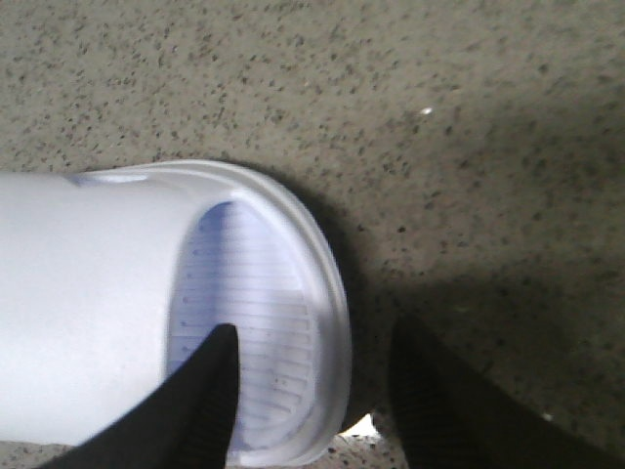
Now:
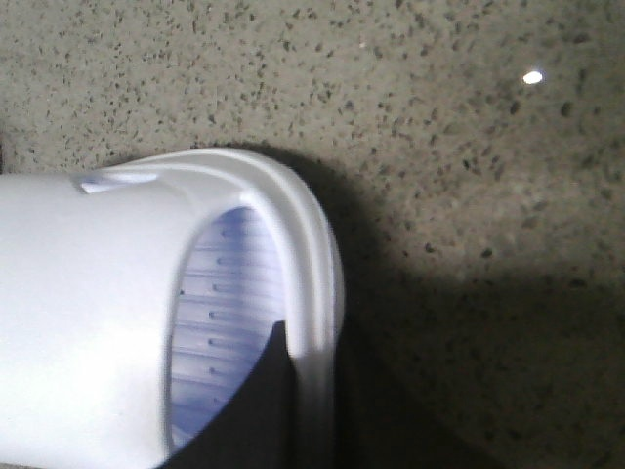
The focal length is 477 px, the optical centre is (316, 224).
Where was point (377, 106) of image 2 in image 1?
[318, 127]
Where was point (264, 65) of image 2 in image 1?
[224, 94]
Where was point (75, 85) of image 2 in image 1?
[30, 104]
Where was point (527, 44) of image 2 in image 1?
[423, 89]
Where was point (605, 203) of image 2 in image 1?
[474, 190]
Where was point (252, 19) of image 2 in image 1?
[214, 59]
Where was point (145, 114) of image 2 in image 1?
[106, 130]
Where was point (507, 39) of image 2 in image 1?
[409, 85]
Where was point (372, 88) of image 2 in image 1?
[314, 114]
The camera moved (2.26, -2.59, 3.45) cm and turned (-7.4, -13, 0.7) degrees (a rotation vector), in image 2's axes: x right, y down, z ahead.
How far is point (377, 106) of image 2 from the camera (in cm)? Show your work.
Match in image 1: (318, 127)
Lens distortion: small
With the camera's turn undone = (318, 127) rotated by (7.4, 13, -0.7) degrees = (429, 56)
Parallax in x = 429 − 377 = 52 px
Pixels from centre = 429 − 316 = 113 px
Depth = (focal length × move right − pixels from centre × move ahead) ÷ parallax = (477 × 2.26 − 113 × 3.45) ÷ 52 = (1078.02 − 389.85) ÷ 52 = 688.17 ÷ 52 = 13.2 cm
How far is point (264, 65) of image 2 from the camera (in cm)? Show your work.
Match in image 1: (224, 94)
Lens distortion: small
With the camera's turn undone = (224, 94) rotated by (7.4, 13, -0.7) degrees = (330, 28)
Parallax in x = 330 − 264 = 66 px
Pixels from centre = 330 − 316 = 14 px
Depth = (focal length × move right − pixels from centre × move ahead) ÷ parallax = (477 × 2.26 − 14 × 3.45) ÷ 66 = (1078.02 − 48.3) ÷ 66 = 1029.72 ÷ 66 = 15.6 cm
